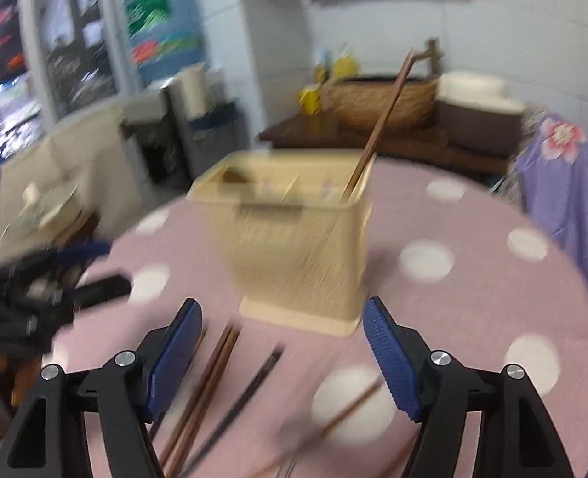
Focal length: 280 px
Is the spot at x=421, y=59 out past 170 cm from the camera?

No

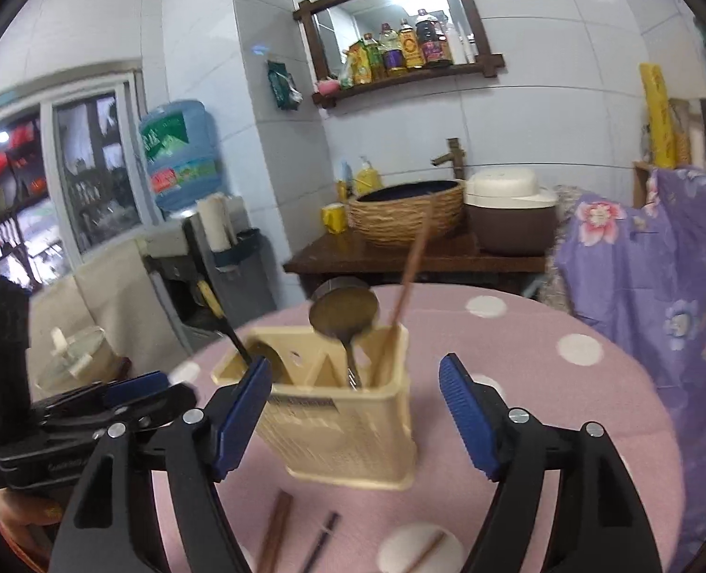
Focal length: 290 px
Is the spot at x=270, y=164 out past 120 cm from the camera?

No

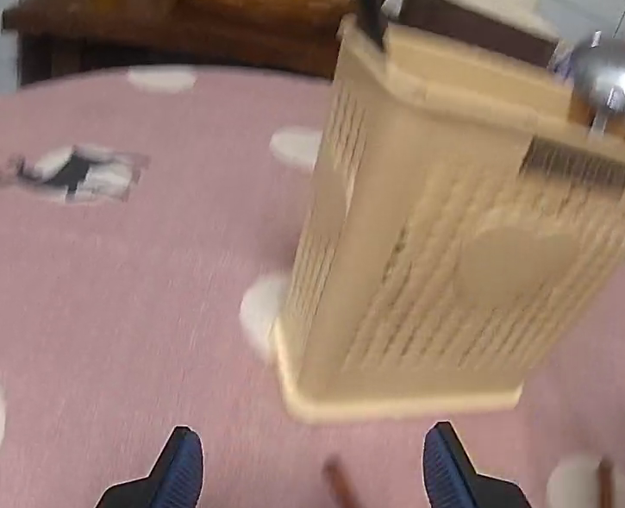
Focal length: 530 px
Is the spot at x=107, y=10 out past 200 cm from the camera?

No

